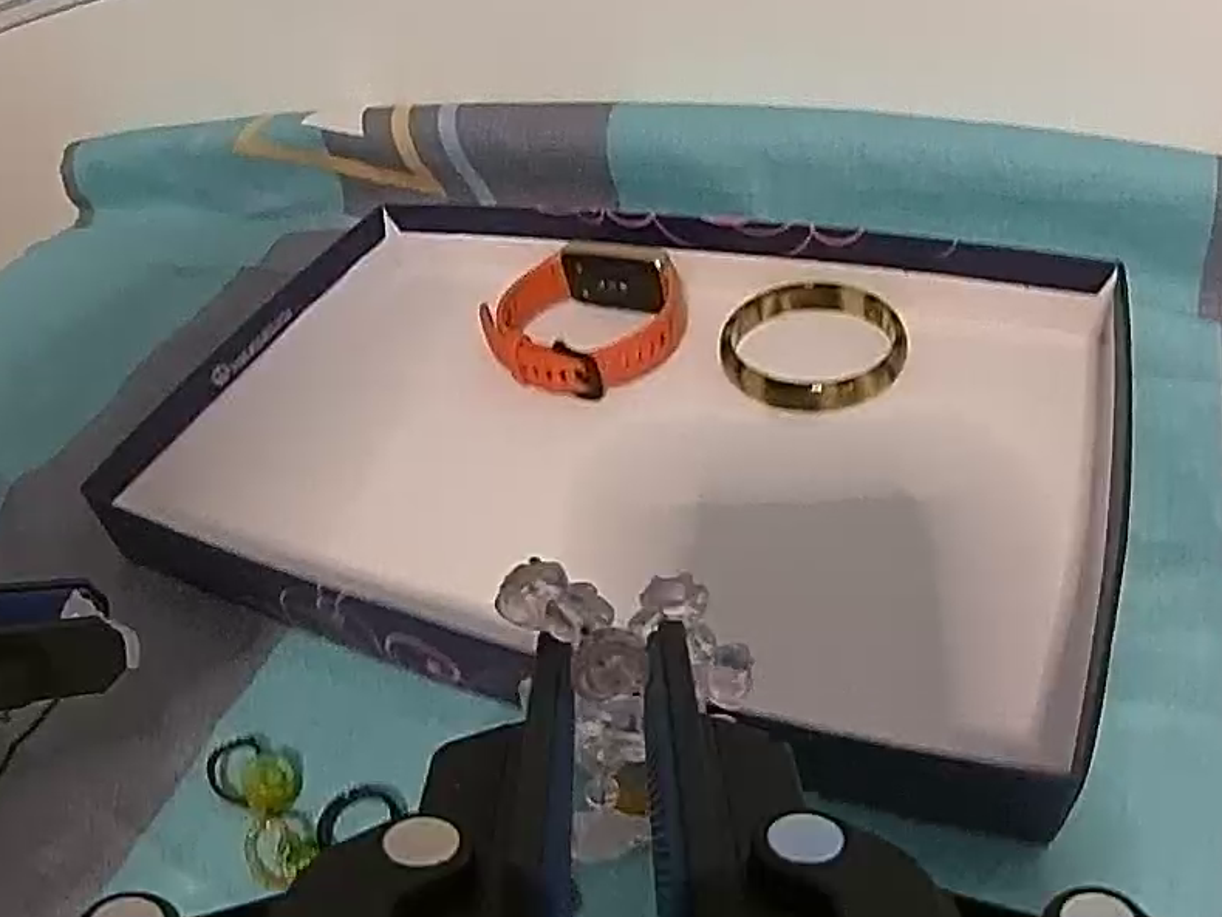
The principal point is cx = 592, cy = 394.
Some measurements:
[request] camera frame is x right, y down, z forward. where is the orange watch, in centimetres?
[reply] (-0.4, -5.6, 34.5)
